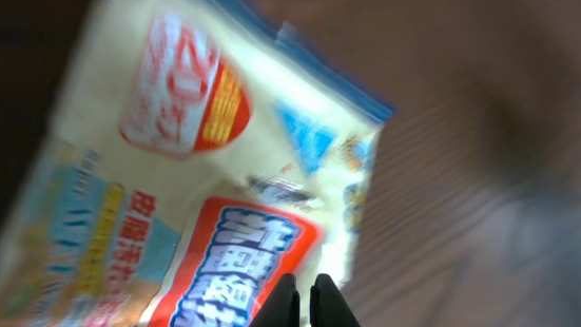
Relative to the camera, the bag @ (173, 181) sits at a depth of 13.2 centimeters.
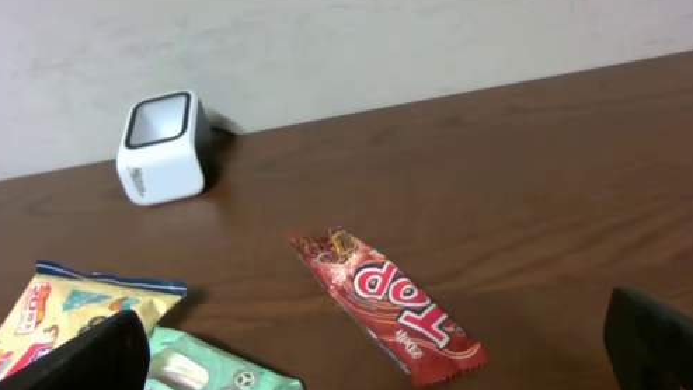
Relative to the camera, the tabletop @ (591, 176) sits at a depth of 40.2 centimeters.
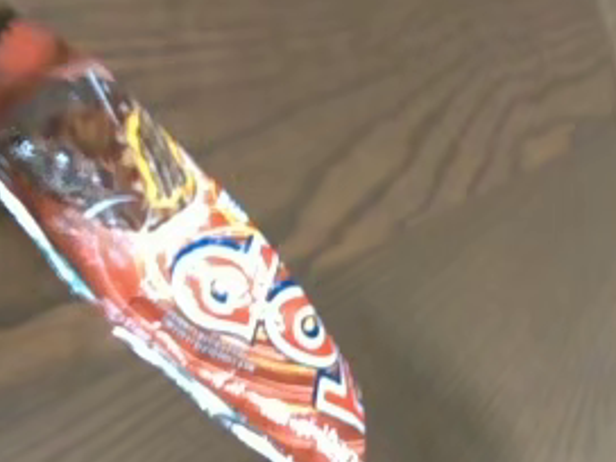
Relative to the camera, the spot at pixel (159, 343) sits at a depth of 19.6 centimeters.
